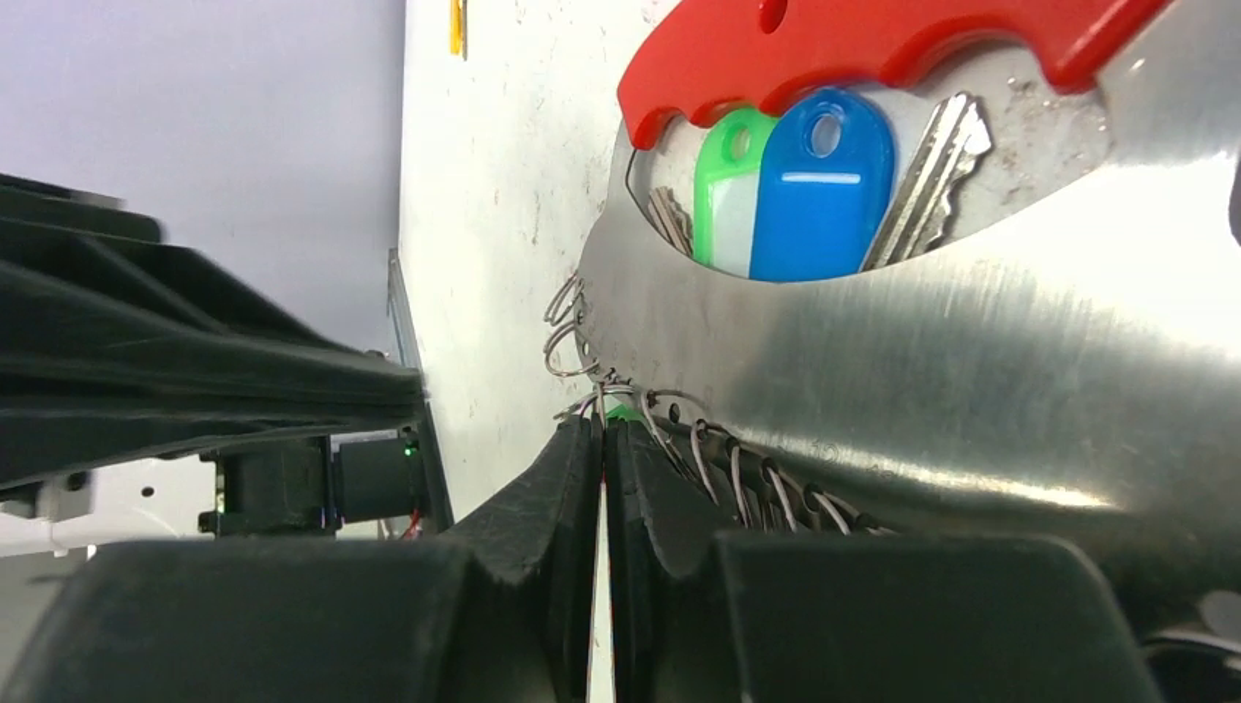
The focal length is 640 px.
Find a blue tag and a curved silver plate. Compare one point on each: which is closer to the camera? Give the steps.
Blue tag: pixel (824, 175), depth ≈ 9.5 cm
Curved silver plate: pixel (992, 384), depth ≈ 7.4 cm
Comparison: 7.4 < 9.5
Answer: curved silver plate
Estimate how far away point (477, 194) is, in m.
0.322
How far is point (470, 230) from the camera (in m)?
0.340
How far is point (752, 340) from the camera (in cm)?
11.3
